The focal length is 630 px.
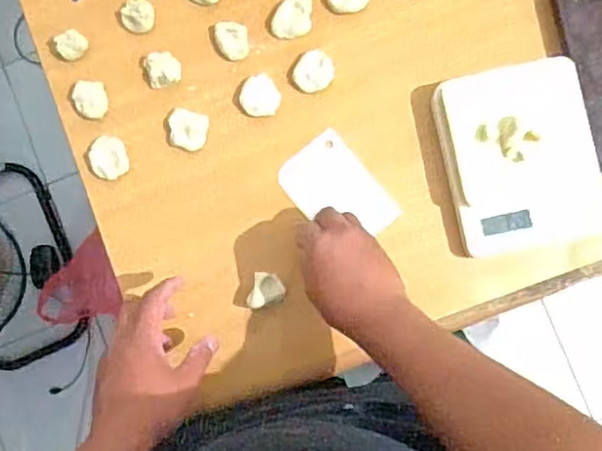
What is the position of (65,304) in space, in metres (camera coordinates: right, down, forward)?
(-0.527, 0.177, 1.375)

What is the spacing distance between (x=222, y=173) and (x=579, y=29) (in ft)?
1.273

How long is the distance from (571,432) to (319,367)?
0.913 ft

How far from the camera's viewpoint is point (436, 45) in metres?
0.646

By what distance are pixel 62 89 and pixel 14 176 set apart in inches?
35.21

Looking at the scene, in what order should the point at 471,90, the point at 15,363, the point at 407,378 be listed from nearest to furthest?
the point at 407,378 < the point at 471,90 < the point at 15,363

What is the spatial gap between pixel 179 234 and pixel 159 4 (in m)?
0.245

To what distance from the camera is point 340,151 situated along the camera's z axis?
2.111 feet

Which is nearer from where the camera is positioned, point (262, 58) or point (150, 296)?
point (150, 296)

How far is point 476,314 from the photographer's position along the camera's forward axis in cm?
64.4

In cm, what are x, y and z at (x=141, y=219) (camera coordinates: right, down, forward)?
(-16.5, -0.7, 63.9)

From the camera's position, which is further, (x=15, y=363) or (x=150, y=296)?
(x=15, y=363)

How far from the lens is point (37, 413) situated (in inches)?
54.88

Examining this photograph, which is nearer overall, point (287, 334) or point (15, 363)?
point (287, 334)

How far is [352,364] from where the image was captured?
620 millimetres

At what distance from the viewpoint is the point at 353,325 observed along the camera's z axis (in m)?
0.509

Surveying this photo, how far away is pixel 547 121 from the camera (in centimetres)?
60.2

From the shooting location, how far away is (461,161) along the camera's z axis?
2.009 feet

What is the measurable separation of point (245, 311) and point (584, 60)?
42.5 cm

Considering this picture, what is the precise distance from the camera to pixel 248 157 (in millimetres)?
645

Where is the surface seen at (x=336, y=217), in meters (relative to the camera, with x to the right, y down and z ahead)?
(0.032, -0.008, 0.577)

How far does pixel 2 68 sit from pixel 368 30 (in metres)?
1.197

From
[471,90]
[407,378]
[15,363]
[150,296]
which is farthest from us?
[15,363]
